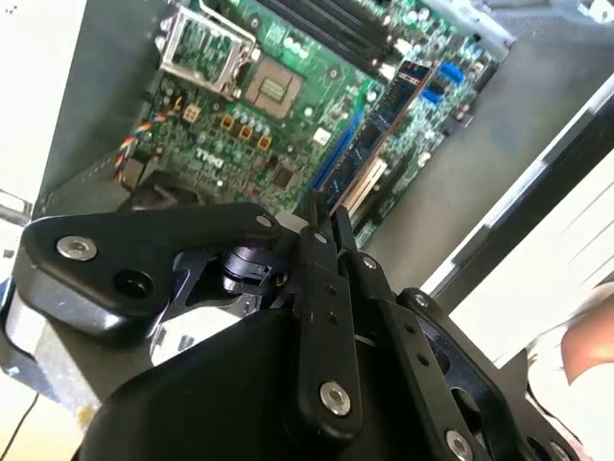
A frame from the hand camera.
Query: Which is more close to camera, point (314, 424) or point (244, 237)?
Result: point (314, 424)
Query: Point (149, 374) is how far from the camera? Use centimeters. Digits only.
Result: 6.0
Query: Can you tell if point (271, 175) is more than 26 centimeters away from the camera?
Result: yes
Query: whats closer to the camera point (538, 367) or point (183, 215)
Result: point (183, 215)
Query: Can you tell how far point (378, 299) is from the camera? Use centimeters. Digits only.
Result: 10.0
